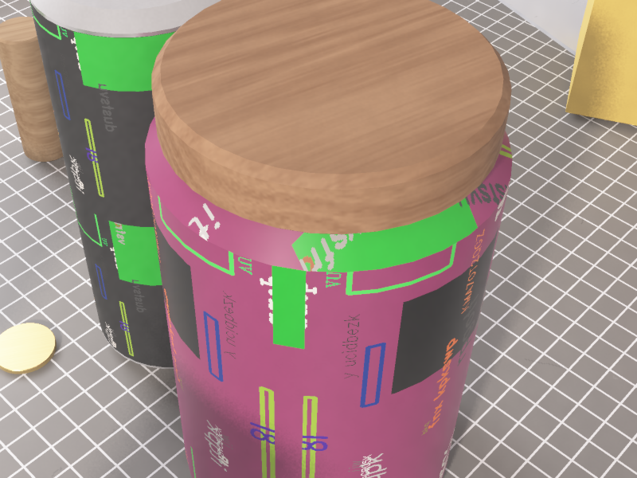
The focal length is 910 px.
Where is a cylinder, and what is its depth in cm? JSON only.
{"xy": [29, 89], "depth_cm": 35.4}
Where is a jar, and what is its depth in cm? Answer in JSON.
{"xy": [325, 230], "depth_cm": 17.1}
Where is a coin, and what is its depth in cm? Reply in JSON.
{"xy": [26, 348], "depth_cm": 30.7}
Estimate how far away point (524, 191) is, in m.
0.374
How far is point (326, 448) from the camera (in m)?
0.216
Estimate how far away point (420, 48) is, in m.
0.194
